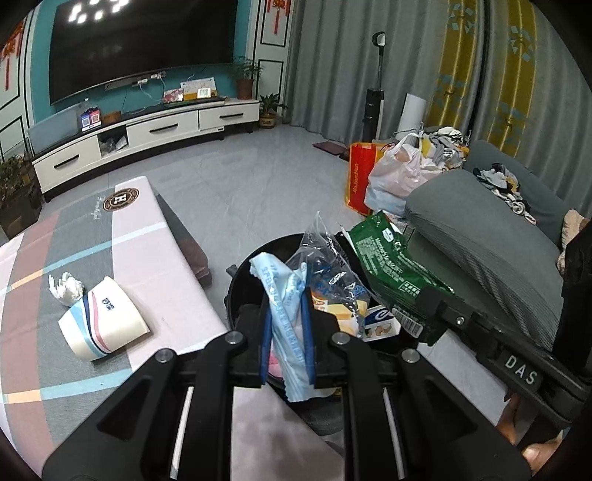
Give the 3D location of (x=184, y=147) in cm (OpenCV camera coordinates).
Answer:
(-86.0, -75.5, 165.9)

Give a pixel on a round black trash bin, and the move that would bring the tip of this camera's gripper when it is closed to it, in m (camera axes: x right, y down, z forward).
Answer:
(237,274), offset (-0.055, 0.005, 0.114)

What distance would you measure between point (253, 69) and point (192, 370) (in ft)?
7.842

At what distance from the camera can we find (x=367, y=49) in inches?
52.93

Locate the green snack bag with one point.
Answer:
(389, 266)

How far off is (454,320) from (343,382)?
9.2cm

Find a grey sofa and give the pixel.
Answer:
(492, 255)

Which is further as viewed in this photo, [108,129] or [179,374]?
[108,129]

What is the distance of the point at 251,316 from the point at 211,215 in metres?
0.996

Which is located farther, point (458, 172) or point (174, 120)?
point (174, 120)

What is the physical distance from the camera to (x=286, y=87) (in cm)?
215.6

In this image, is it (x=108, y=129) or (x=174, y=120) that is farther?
(x=174, y=120)

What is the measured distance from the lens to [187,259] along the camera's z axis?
591mm

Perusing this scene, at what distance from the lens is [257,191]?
1216mm

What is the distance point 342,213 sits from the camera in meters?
1.125

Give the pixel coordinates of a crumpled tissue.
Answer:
(65, 289)

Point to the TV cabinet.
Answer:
[148, 130]

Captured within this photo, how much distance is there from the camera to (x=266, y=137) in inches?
78.25

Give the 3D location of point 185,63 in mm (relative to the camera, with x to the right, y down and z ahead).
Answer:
(-856, -1477, 1349)

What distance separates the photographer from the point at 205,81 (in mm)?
1594

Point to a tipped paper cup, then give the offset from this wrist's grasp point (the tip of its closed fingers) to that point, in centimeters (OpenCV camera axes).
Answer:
[100, 322], offset (-17.3, 4.4, 1.6)

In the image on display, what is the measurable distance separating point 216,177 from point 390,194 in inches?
38.73

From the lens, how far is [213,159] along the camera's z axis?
1511 mm
